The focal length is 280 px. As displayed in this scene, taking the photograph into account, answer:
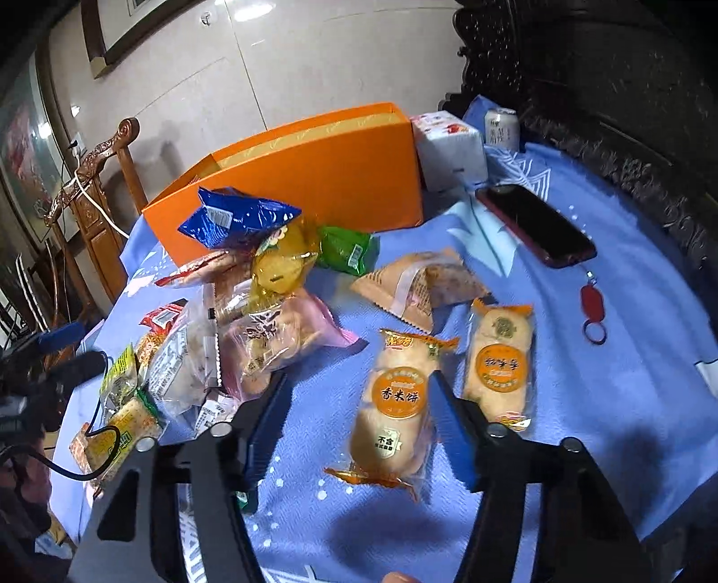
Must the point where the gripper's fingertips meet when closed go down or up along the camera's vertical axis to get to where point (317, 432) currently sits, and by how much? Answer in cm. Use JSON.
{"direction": "down", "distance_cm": 4.4}

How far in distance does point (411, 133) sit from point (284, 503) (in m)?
0.300

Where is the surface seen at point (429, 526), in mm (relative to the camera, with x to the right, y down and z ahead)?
(36, 116, 108)

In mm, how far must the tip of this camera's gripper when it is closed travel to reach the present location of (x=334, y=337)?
66

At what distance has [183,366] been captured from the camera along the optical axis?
0.517ft

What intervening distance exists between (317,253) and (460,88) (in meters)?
0.542

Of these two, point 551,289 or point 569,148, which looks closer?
point 551,289

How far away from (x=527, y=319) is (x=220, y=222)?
0.812ft

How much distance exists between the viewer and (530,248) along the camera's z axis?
231 millimetres

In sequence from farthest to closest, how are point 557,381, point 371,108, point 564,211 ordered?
1. point 371,108
2. point 564,211
3. point 557,381

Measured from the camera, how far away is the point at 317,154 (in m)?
0.227

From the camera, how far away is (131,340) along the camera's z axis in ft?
0.897

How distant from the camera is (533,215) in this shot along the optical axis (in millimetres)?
256

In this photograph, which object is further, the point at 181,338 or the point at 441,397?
the point at 181,338

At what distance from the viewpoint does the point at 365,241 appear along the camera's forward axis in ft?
0.862

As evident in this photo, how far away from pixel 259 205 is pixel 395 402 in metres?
0.189

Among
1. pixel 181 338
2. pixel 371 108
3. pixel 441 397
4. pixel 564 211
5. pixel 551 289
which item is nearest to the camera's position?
pixel 441 397

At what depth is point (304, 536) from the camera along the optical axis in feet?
0.372

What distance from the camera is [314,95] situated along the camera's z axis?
1.537ft

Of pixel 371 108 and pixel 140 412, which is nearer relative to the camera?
pixel 140 412

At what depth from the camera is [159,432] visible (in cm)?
17.4

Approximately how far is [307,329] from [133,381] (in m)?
0.208

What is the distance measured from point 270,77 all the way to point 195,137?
0.817 feet

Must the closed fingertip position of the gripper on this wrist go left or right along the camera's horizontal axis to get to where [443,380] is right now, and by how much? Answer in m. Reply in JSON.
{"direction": "right", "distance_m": 0.032}

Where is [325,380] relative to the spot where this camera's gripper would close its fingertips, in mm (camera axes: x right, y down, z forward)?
(-26, 16, 59)

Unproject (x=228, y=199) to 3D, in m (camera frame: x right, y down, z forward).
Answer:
(-0.110, -0.088, 0.198)

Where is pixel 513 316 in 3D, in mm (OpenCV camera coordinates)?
(100, 7, 162)
